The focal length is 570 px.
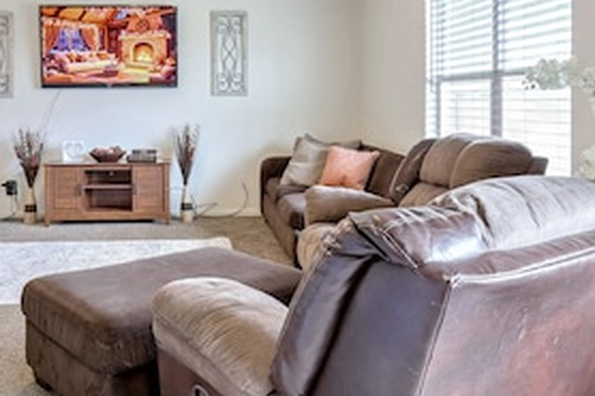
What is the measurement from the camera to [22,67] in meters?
5.02

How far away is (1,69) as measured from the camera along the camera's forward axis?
4.98 meters

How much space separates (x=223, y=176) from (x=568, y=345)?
441 cm

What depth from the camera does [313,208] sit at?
3496 millimetres

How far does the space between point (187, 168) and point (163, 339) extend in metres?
3.77

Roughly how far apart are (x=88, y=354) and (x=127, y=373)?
139 mm

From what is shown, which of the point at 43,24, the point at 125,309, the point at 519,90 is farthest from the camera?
the point at 43,24

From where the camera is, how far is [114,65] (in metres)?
5.14

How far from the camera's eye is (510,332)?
3.96 feet

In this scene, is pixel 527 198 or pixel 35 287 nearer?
pixel 527 198

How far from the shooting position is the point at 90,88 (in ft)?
17.0

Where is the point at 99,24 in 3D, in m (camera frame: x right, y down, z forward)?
(-1.89, -1.65, 5.05)

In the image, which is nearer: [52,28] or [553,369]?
[553,369]

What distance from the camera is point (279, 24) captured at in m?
5.44

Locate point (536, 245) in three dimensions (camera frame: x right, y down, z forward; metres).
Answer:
(0.44, 0.07, 1.20)

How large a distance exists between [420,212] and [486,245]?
0.13 metres

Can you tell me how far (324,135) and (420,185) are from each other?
2.35m

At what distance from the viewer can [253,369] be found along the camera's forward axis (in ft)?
4.47

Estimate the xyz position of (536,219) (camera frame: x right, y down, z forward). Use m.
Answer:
(0.45, 0.03, 1.24)

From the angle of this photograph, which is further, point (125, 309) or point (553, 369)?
point (125, 309)

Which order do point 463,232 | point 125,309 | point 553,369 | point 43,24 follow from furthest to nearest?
point 43,24, point 125,309, point 553,369, point 463,232

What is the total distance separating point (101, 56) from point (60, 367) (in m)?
3.74

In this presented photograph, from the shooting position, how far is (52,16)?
4930mm
